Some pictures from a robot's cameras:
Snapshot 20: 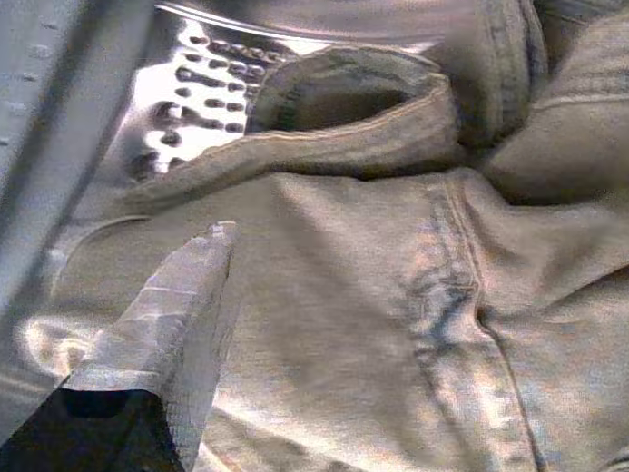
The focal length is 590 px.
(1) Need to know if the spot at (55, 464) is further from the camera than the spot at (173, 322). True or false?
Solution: false
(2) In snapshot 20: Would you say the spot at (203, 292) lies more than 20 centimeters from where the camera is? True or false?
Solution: false
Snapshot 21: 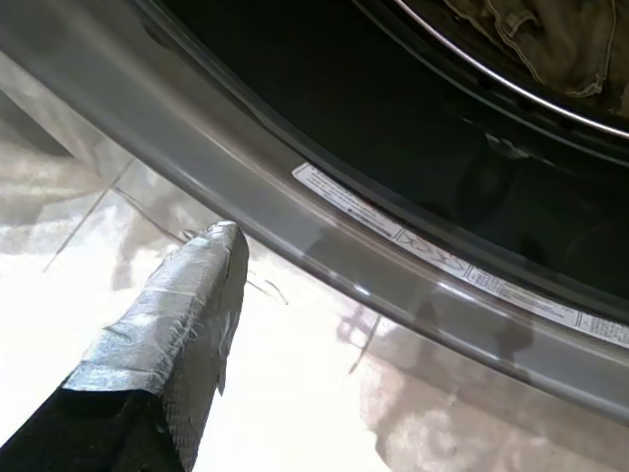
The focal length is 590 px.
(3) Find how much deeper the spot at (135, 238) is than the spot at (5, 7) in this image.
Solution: ~40.9 centimeters
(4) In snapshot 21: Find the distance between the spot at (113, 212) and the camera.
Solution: ~66.5 centimeters
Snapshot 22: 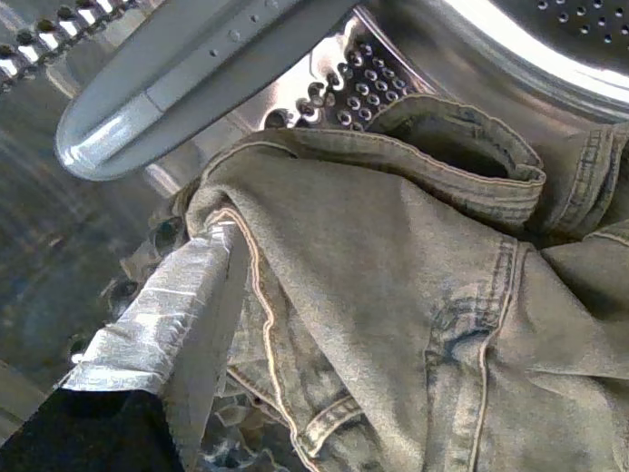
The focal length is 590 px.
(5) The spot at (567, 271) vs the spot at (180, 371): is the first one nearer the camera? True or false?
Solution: false
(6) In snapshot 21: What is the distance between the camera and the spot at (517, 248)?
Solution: ~26.2 centimeters
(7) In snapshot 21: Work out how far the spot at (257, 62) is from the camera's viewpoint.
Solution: ~23.5 centimeters
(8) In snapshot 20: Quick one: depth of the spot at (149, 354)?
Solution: ~8.8 centimeters
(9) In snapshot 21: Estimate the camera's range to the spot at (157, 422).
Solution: ~8.1 centimeters
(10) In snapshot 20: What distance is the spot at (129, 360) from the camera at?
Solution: ~8.7 centimeters
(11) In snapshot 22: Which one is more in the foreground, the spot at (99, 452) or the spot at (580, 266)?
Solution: the spot at (99, 452)
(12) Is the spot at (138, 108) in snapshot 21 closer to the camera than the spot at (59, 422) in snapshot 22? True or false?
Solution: false
